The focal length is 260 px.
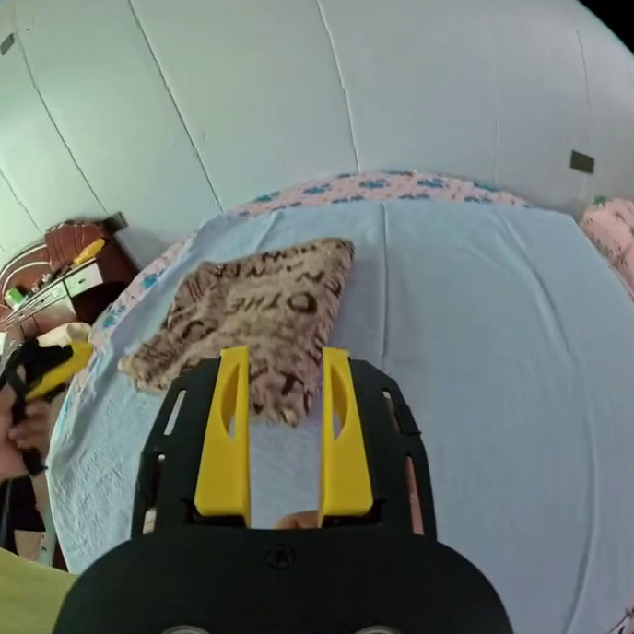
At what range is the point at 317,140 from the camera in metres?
0.826

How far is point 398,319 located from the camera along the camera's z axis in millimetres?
347

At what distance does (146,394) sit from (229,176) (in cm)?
89.1

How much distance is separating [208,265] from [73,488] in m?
0.464

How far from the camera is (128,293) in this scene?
0.622 m

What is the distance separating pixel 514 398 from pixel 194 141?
1.149 meters

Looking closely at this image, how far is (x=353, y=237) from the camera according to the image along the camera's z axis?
51.7 cm

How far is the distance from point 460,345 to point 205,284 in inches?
16.32

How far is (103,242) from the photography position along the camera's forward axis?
95.1 centimetres

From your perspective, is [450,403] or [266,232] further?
[266,232]

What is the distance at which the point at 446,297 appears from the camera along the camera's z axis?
0.361 meters

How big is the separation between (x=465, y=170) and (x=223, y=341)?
3.501 ft

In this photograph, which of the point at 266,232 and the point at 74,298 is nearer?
the point at 266,232

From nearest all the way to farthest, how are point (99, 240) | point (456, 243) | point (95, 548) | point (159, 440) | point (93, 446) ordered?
point (159, 440), point (95, 548), point (93, 446), point (456, 243), point (99, 240)

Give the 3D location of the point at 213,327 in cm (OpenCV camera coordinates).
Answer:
(-14.8, 1.2, 35.0)

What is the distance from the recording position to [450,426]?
229 mm

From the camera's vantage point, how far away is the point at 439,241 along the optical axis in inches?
18.30

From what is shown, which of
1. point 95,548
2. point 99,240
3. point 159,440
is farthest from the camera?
point 99,240

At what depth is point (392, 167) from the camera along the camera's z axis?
2.880 ft

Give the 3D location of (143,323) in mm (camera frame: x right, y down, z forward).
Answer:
(-360, 2, 462)

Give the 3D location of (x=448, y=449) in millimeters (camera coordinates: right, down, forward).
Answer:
(132, 120, 211)

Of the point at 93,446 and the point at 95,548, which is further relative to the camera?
the point at 93,446

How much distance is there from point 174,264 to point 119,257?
2.542 feet
